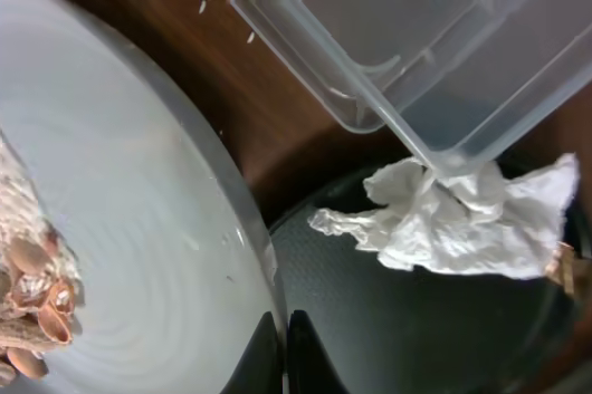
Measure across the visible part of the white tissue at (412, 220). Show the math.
True size ≈ 20.3 cm
Opposite edges: (309, 223), (562, 216)
Size in the image = √((562 − 309)² + (223 − 216)²) = 253 px
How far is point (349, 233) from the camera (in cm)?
27.9
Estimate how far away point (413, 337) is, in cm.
35.0
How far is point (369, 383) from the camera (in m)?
0.366
